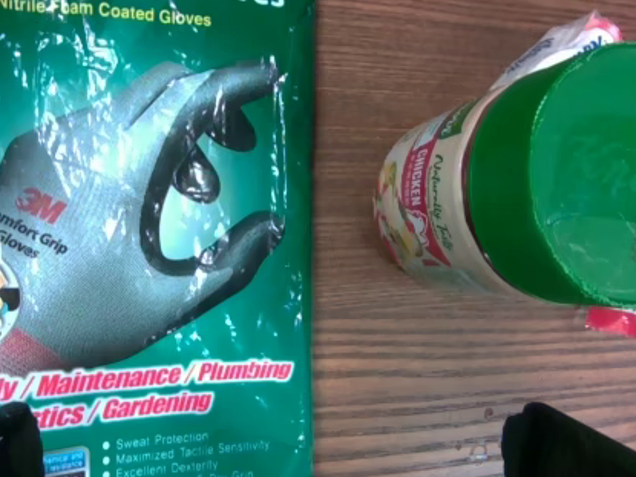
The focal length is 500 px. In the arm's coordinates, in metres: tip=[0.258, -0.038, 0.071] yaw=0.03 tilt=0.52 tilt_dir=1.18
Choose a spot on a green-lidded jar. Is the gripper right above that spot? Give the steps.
Green-lidded jar: at (557, 198)
Where the gripper would land: (227, 357)
Error right in the picture ~ 0.068 m
Error up in the picture ~ 0.047 m
Picture right, in the arm's axes = (cos(yaw), sin(yaw)) = (cos(0.03), sin(0.03)) = (1.000, 0.030)
Picture up, in the arm's axes = (-sin(yaw), cos(yaw)) = (-0.030, 1.000)
Move = error right * picture right + error up * picture up = 0.068 * (1.000, 0.030) + 0.047 * (-0.030, 1.000) = (0.067, 0.049) m
Target = tip + move = (0.258, -0.038) + (0.067, 0.049) = (0.325, 0.011) m
Distance to move = sqrt(0.067**2 + 0.049**2) = 0.083 m
Lined up (within 0.02 m)? 0.083 >= 0.02, so no
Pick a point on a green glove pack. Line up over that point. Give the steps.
Green glove pack: at (100, 95)
Where the gripper would land: (227, 357)
Error right in the picture ~ -0.042 m
Error up in the picture ~ 0.083 m
Picture right, in the arm's axes = (cos(yaw), sin(yaw)) = (cos(0.03), sin(0.03)) = (1.000, 0.030)
Picture up, in the arm's axes = (-sin(yaw), cos(yaw)) = (-0.030, 1.000)
Move = error right * picture right + error up * picture up = -0.042 * (1.000, 0.030) + 0.083 * (-0.030, 1.000) = (-0.044, 0.082) m
Target = tip + move = (0.258, -0.038) + (-0.044, 0.082) = (0.214, 0.044) m
Distance to move = sqrt((-0.044)**2 + 0.082**2) = 0.093 m
Lined up before the move (within 0.02 m)? 0.093 >= 0.02, so no
